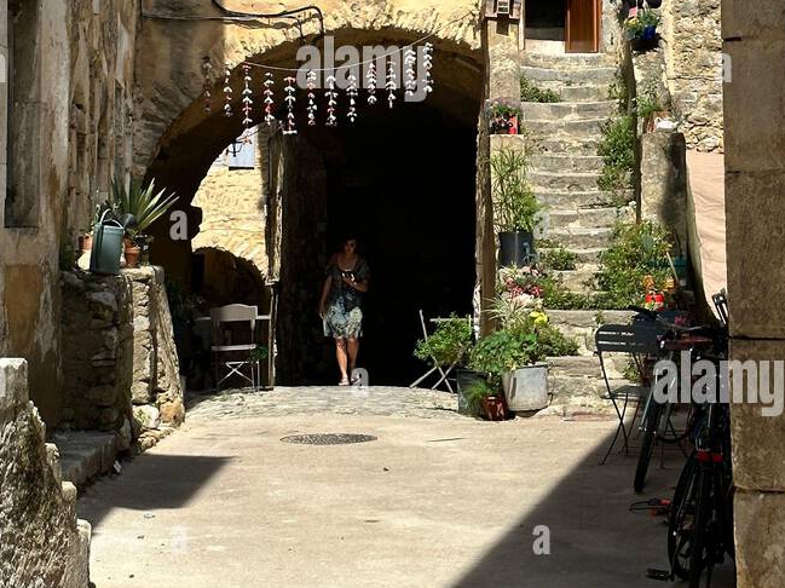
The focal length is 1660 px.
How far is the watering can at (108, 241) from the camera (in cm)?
997.7
